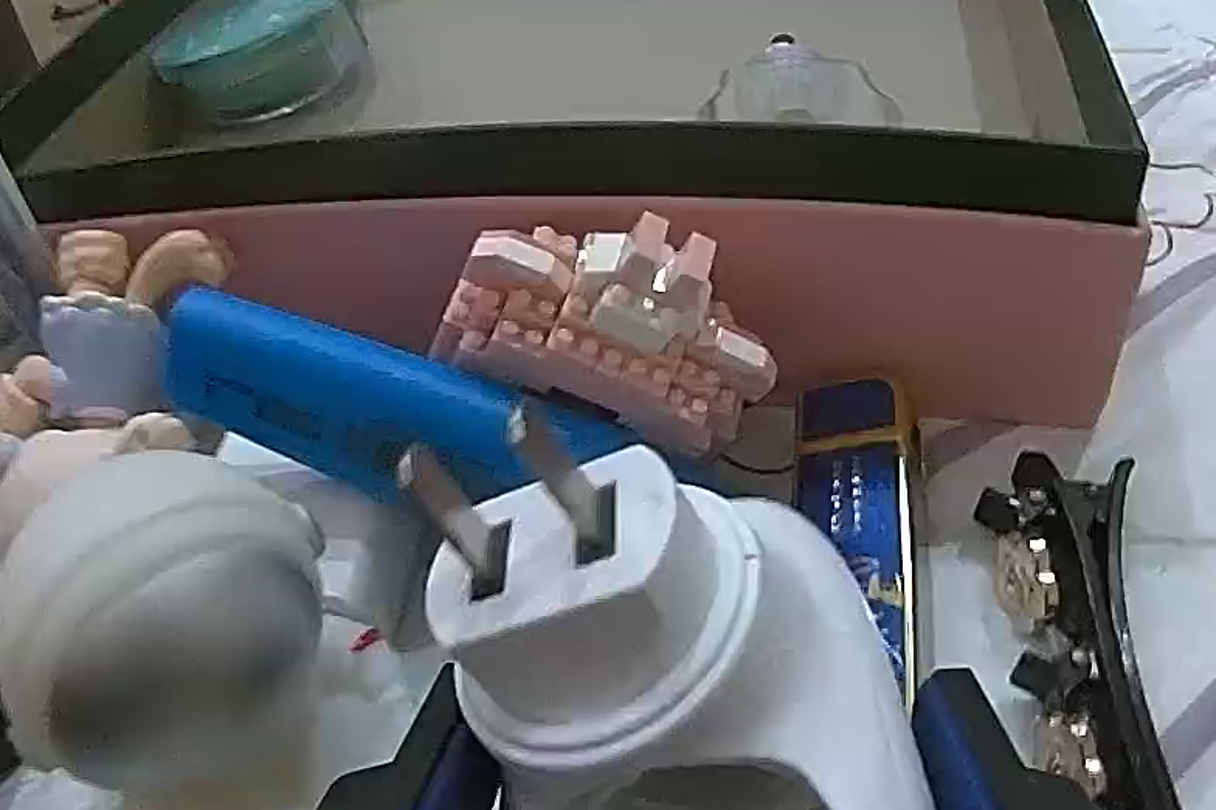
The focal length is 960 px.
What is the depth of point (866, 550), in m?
0.145
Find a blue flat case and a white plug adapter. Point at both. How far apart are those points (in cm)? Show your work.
Blue flat case: pixel (861, 522), depth: about 14.9 cm
White plug adapter: pixel (690, 677), depth: about 9.5 cm
Offset in the image plane: about 2.9 cm
Depth offset = 14.9 - 9.5 = 5.4 cm
Total distance = sqrt(offset in the image plane^2 + depth offset^2) = sqrt(2.9^2 + 5.4^2) = 6.1 cm
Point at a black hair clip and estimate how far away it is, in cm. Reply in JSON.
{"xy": [1094, 630], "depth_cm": 13.3}
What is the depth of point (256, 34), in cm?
25.3
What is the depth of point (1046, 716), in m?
0.129
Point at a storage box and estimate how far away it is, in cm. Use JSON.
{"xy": [877, 289], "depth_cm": 15.8}
